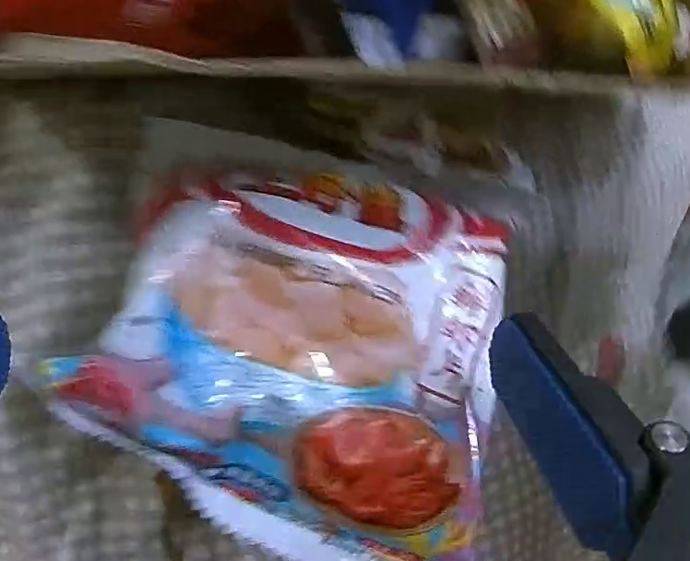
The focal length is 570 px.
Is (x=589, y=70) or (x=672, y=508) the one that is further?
(x=589, y=70)

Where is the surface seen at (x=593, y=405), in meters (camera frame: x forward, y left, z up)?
(0.085, -0.040, -0.022)

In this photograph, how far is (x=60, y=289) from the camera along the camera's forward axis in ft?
0.491

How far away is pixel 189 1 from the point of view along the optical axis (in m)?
0.122

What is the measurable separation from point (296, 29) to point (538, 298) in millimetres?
142

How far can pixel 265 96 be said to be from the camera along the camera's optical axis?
17.8 cm

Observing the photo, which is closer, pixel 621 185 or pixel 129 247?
pixel 129 247

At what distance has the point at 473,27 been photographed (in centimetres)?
17.7

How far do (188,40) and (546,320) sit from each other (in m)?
0.172

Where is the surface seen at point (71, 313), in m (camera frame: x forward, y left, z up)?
(0.150, 0.077, -0.012)

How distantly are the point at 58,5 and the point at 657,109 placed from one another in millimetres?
287

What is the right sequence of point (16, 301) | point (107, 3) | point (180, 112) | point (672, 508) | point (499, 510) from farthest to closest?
point (499, 510), point (180, 112), point (16, 301), point (107, 3), point (672, 508)

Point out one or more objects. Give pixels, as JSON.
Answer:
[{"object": "cardboard box", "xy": [337, 72]}]

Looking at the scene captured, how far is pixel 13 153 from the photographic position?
0.147 m

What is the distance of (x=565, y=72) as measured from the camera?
0.184 m

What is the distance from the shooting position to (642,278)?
0.816ft

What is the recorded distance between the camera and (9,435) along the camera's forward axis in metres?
0.139

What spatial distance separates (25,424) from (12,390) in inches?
0.42
